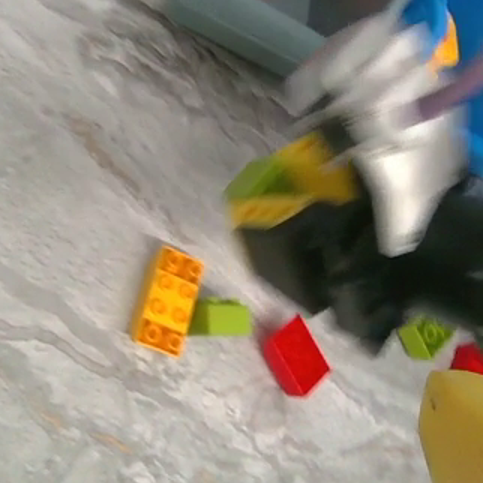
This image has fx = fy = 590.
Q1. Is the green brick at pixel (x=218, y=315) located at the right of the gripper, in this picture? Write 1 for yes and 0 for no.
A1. 1

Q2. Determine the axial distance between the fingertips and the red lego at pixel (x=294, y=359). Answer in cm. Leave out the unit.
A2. 24.4

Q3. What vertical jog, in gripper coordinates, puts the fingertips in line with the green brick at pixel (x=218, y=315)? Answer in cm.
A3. 16.4 down

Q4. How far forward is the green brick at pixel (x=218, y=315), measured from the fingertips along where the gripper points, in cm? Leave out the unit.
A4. 22.9

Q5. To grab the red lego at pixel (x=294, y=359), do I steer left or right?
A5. right

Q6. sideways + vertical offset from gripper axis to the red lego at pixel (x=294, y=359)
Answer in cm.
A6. 7.0 right / 21.3 down

